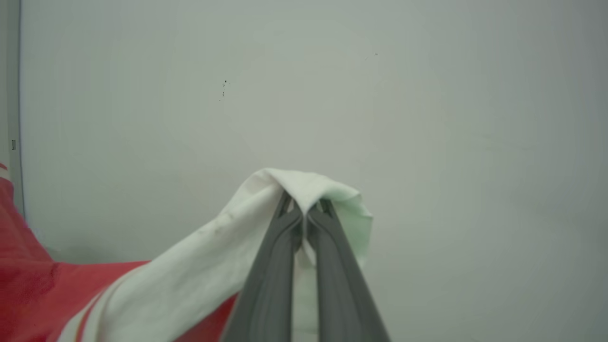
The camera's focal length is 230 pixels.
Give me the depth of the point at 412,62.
0.423 meters

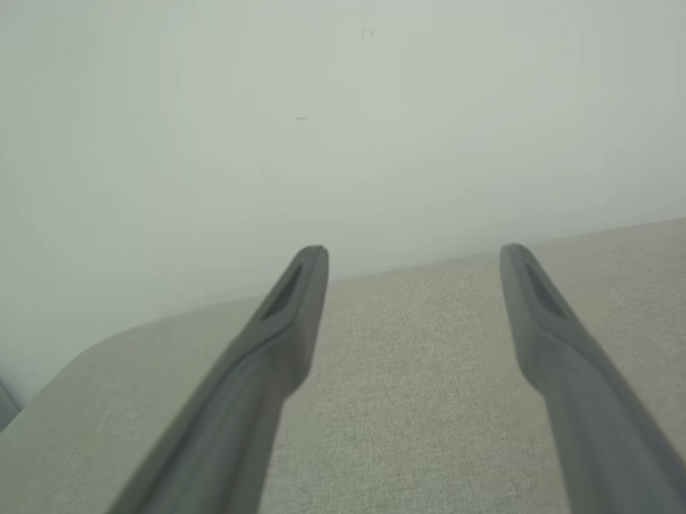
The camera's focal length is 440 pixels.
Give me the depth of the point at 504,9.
0.515 meters

